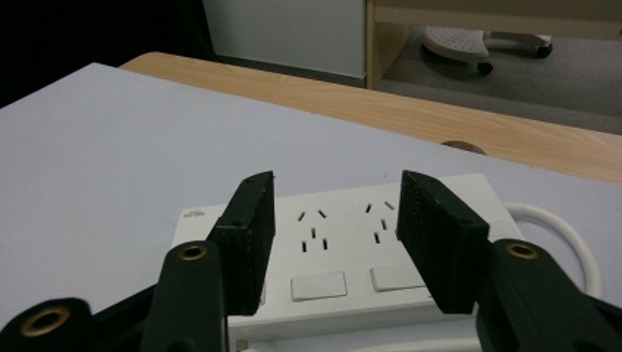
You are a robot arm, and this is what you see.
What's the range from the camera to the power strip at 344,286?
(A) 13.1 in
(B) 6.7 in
B
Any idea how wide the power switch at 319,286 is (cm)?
1.2 cm
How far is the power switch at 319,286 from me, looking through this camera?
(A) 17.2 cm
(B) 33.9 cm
A
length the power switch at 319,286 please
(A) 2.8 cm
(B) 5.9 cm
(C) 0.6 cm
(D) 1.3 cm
A
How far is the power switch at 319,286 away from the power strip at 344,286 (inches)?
0.5 in
